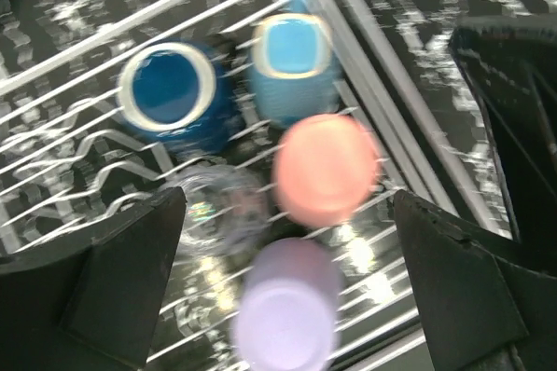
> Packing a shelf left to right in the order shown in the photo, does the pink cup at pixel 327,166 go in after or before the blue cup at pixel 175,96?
after
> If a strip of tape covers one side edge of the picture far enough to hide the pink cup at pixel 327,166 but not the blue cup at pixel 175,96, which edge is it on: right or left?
right
